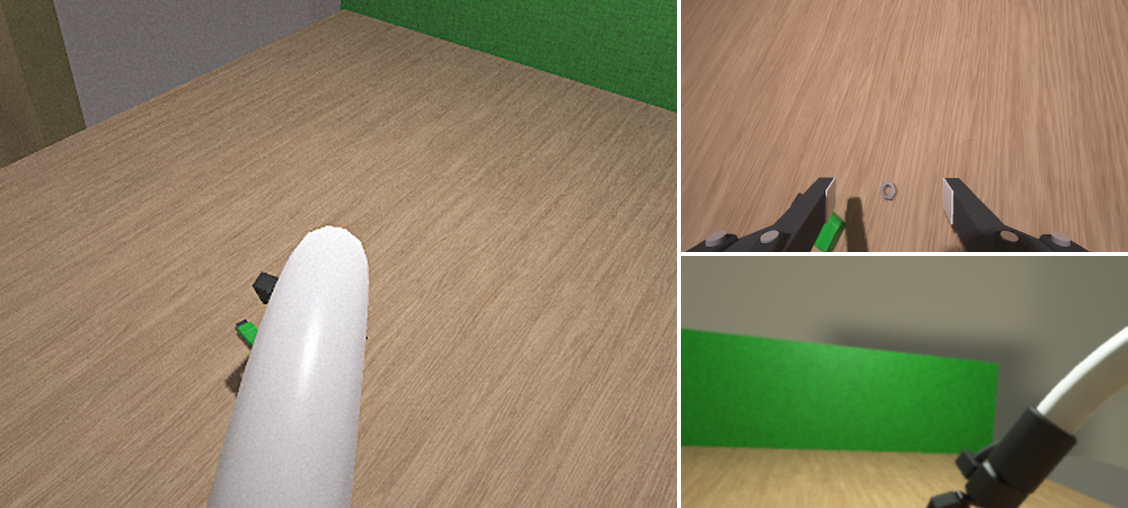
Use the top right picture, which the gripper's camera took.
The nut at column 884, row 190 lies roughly 3 centimeters from the fingertips.
